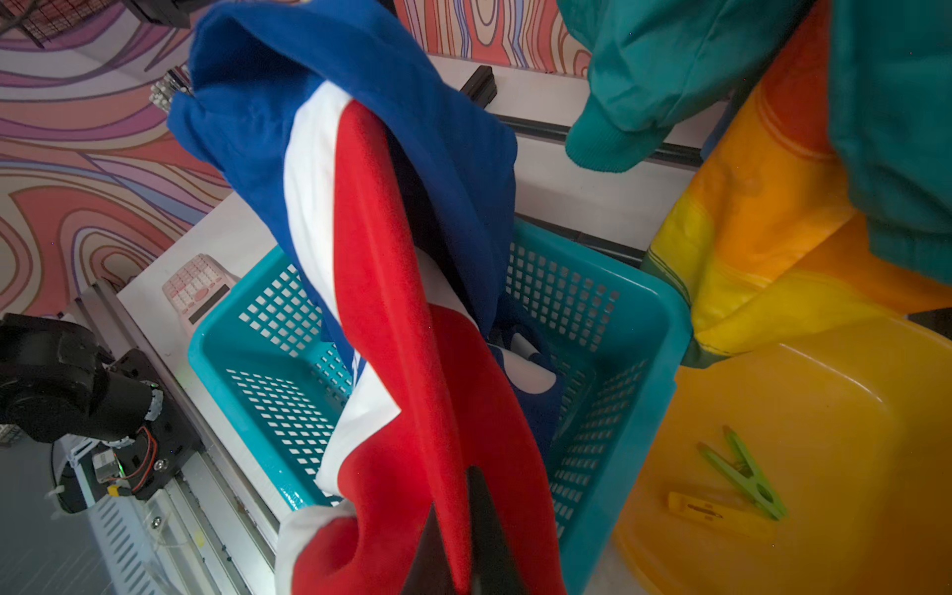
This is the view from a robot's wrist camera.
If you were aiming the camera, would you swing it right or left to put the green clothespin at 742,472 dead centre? Right
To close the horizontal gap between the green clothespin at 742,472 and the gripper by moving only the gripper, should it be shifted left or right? Right
